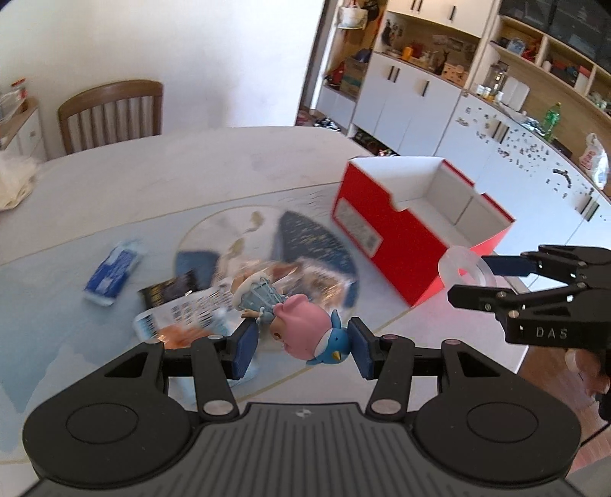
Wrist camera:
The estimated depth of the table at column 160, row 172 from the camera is 19 inches.
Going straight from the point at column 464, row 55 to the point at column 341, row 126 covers 58 inches.
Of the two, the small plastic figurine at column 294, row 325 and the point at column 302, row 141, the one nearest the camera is the small plastic figurine at column 294, row 325.
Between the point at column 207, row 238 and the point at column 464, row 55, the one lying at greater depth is the point at column 464, row 55.
